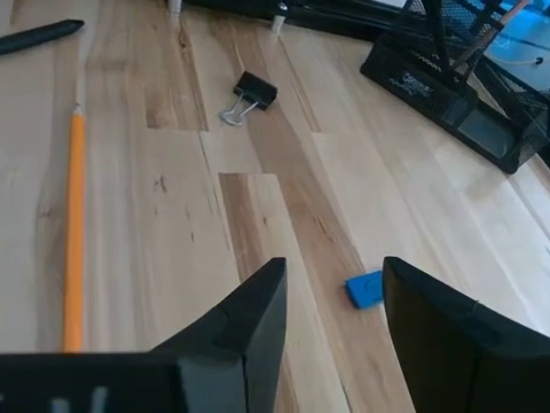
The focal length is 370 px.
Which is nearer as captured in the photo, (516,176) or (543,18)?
(516,176)

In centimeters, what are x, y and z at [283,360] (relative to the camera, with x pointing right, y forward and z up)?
(0.5, 20.0, -8.3)

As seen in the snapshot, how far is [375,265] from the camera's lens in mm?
256

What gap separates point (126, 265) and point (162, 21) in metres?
0.242

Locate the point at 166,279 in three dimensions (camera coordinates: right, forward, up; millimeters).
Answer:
(-58, 207, -39)

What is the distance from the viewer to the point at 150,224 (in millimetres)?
224

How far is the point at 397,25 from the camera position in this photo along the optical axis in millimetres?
402

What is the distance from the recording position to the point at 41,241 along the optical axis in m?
0.200

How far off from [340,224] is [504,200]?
0.652ft

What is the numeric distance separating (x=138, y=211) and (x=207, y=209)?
4.1cm

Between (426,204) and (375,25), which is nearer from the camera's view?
(426,204)

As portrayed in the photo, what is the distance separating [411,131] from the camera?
1.214 ft

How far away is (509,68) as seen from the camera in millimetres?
2758

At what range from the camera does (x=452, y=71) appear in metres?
0.394

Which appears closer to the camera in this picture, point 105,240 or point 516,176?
point 105,240

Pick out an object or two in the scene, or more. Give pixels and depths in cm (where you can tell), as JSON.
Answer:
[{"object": "black mesh organizer", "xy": [453, 94]}, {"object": "blue eraser", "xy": [364, 288], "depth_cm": 23.5}]

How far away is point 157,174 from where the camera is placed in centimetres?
24.6

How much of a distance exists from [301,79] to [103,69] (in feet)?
0.564
